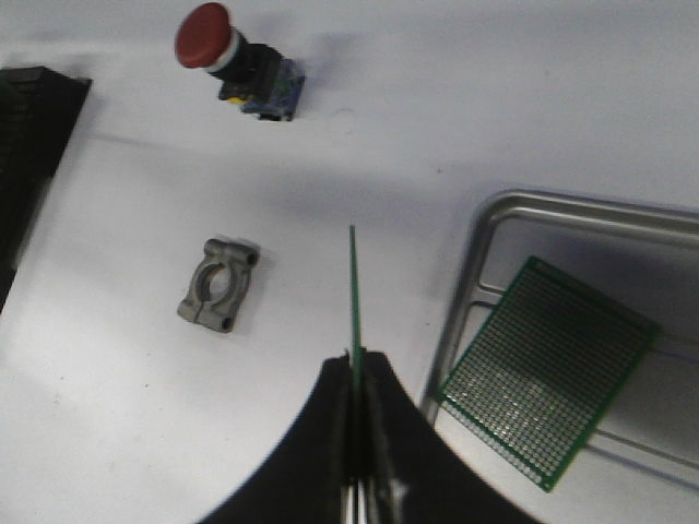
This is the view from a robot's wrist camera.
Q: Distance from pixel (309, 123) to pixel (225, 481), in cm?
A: 21.6 centimetres
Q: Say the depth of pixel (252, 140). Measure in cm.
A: 36.0 centimetres
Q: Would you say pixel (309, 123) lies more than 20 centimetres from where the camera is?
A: yes
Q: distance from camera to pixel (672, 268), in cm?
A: 21.6 centimetres
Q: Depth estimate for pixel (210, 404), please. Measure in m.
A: 0.321 metres
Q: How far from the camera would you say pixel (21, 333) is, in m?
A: 0.441 metres
